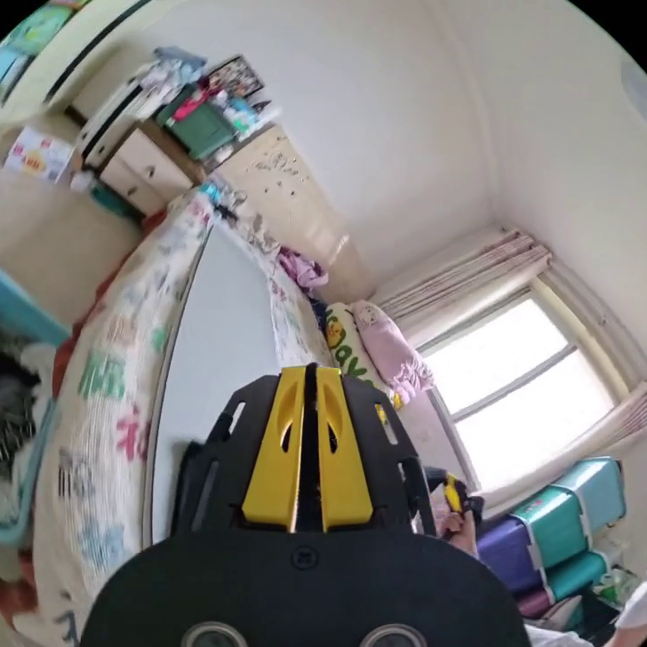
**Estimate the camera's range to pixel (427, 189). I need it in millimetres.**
2071 mm.

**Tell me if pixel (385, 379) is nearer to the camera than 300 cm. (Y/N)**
Y.

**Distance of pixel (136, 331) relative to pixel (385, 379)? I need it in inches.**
53.1 in.

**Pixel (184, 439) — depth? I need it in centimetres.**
37.8 cm.

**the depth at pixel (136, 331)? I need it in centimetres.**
43.9 cm.

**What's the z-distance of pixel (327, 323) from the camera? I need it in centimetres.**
194.4 cm.

